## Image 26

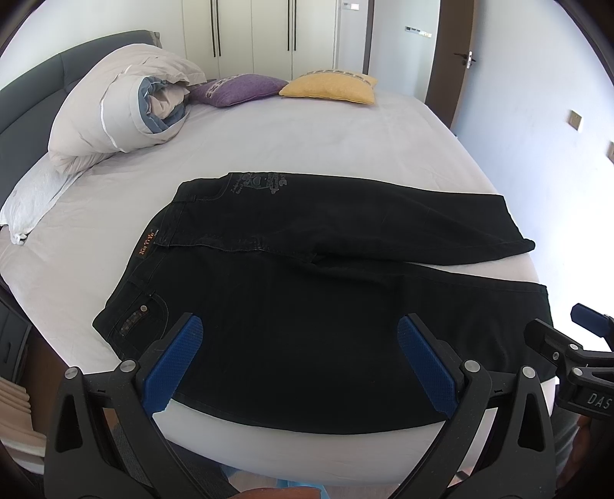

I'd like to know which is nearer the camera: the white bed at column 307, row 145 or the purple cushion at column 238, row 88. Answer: the white bed
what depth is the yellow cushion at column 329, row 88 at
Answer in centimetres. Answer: 86.5cm
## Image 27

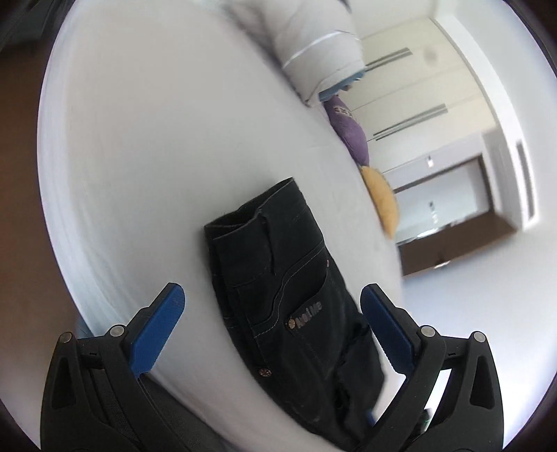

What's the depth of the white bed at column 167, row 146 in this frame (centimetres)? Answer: 16.0cm
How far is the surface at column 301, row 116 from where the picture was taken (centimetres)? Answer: 51.2cm
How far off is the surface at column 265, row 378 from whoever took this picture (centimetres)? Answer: 15.7cm
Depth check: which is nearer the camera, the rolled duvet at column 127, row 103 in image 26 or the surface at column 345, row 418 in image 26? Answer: the surface at column 345, row 418 in image 26
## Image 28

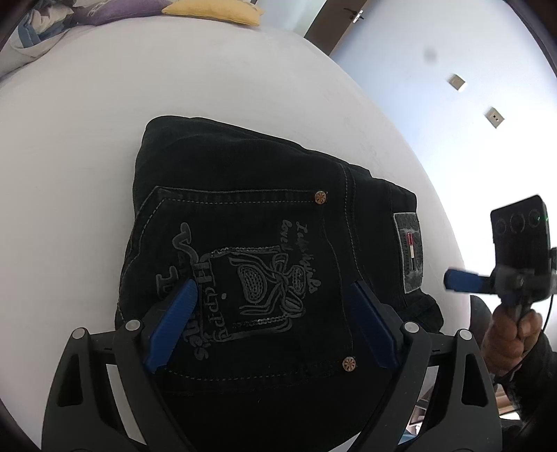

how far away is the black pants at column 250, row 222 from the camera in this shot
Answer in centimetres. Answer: 12.6cm
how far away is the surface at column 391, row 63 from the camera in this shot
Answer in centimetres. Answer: 115.0cm
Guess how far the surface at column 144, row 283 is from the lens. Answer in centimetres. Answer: 9.1cm
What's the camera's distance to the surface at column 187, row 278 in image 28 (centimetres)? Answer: 10.0cm
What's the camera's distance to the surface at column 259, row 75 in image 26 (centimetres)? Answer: 86.2cm
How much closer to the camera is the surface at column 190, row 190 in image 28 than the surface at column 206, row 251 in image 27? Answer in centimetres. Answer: 4.9cm
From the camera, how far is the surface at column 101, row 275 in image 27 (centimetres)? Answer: 9.4cm
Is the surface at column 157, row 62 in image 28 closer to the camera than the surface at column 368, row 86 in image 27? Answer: yes
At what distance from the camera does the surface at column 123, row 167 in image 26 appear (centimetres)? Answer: 54.0cm
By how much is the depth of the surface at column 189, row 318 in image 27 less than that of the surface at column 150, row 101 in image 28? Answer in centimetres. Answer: 4.2cm
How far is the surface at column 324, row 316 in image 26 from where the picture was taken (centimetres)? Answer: 29.6cm
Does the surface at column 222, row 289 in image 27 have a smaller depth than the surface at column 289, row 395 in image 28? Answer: no
